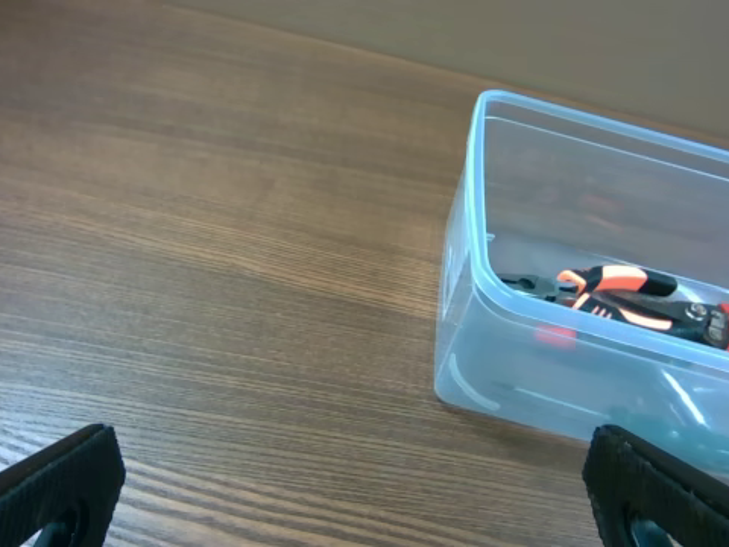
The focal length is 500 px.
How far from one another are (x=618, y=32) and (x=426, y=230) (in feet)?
1.203

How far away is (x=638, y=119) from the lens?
0.576 meters

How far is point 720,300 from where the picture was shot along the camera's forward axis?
14.58 inches

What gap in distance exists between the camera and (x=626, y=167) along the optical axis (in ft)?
1.100

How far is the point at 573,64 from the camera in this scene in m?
0.559

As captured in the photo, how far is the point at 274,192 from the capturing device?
1.166 feet

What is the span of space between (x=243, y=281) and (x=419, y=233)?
5.20 inches

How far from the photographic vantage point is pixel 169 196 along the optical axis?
1.089 feet

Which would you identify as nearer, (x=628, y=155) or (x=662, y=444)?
(x=662, y=444)

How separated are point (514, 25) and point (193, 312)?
473 mm

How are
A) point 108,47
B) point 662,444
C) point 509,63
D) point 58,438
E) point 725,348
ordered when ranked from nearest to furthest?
point 58,438 → point 662,444 → point 725,348 → point 108,47 → point 509,63

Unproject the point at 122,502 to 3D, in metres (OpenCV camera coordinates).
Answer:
(-0.100, 0.094, 0.200)

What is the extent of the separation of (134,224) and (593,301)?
294 mm

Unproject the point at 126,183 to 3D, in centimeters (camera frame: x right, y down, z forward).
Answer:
(-16.2, -6.2, 33.3)

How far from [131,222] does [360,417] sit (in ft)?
0.619

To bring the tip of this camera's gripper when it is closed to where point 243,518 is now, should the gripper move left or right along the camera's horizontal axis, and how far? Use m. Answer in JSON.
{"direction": "left", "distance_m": 0.049}

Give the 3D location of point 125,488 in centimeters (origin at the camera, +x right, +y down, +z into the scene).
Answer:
(-10.0, 9.0, 20.4)

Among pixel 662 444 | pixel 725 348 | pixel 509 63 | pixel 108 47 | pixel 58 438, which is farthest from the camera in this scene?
pixel 509 63

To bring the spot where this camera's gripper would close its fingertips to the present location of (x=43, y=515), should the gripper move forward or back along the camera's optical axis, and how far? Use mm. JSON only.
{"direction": "back", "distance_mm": 23}

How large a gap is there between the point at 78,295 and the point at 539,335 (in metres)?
0.236

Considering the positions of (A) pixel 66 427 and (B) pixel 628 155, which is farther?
(B) pixel 628 155

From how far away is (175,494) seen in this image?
8.13 inches

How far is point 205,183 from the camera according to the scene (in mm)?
349

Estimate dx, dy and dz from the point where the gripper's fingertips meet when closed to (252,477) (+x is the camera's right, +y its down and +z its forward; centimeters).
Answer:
(-4.8, 5.7, 12.3)

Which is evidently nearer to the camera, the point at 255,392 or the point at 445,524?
the point at 445,524

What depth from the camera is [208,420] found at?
23.2 cm

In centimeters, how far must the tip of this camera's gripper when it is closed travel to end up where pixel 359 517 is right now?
14.0
